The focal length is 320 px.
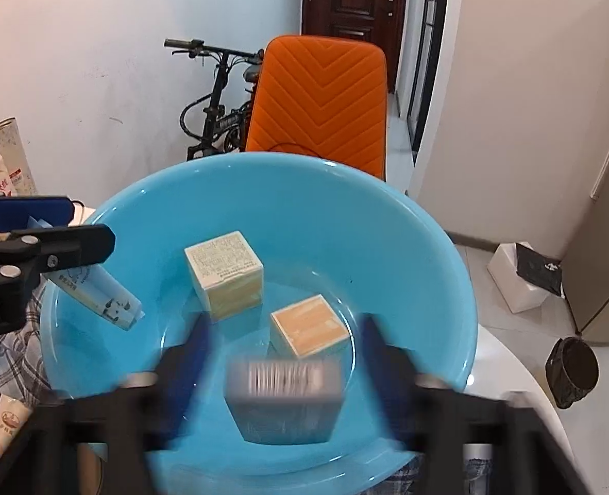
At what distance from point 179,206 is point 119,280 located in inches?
3.65

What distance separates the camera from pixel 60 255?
95 millimetres

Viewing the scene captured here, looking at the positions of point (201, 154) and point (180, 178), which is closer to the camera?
point (180, 178)

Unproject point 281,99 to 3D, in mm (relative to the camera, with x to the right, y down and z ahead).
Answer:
(-61, -422, 831)

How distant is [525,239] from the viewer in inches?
53.44

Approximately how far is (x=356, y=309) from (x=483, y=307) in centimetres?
121.1

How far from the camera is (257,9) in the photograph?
1902 mm

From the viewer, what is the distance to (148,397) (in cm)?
6.6

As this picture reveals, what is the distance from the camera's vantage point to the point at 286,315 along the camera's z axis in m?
0.259

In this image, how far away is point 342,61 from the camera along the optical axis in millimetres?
766

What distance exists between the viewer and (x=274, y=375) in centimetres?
9.3

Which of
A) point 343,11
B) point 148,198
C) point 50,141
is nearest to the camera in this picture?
point 148,198

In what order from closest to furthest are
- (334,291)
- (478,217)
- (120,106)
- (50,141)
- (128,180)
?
(334,291) < (50,141) < (120,106) < (128,180) < (478,217)

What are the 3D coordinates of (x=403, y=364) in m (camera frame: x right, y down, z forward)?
(0.029, 0.033, 0.083)

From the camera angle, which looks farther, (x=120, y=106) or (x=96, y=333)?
(x=120, y=106)

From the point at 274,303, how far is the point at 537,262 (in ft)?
4.546

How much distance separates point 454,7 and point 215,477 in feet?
4.675

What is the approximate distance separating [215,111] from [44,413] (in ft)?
4.208

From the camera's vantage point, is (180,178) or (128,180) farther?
(128,180)

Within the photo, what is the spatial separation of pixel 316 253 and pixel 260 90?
68.3 centimetres

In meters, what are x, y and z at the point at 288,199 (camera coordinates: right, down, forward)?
(-0.016, -0.049, 0.316)

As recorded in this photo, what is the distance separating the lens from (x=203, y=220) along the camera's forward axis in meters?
0.305

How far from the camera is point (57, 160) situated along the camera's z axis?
797 millimetres
